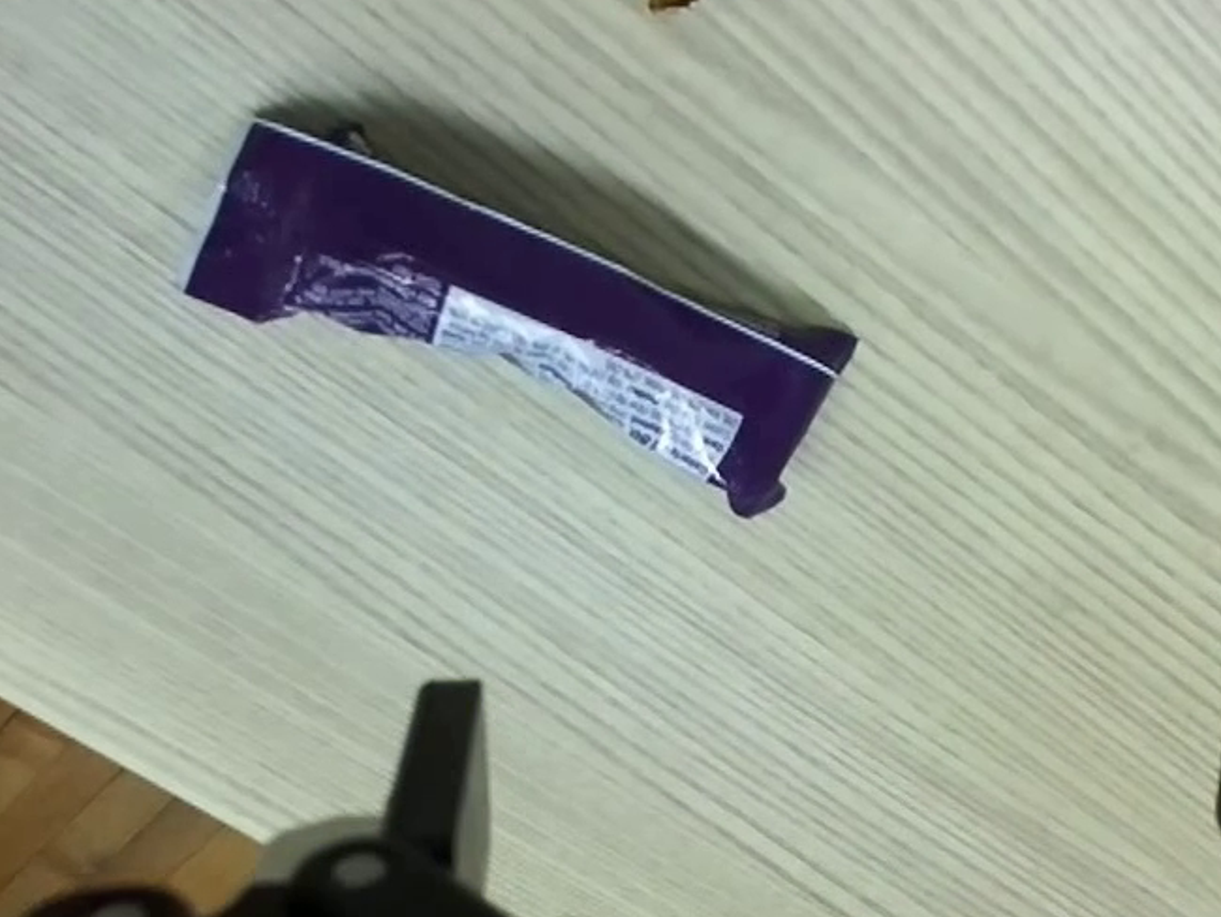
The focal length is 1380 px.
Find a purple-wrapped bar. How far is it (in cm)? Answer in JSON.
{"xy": [339, 237], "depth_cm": 28.5}
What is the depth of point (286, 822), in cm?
40.3
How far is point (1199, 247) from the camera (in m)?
0.299
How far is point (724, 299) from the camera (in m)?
0.312
